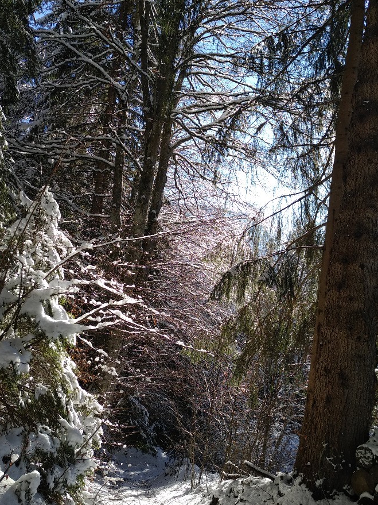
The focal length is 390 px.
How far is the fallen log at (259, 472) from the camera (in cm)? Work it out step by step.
Edge pixels: (243, 462), (275, 478)
True span ≈ 39.3 cm
Span in pixels = √((275 - 243)² + (478 - 462)²) = 36 px
Depth = focal length · true span / span in pixels = 390 · 39.3 / 36 = 425.7 cm
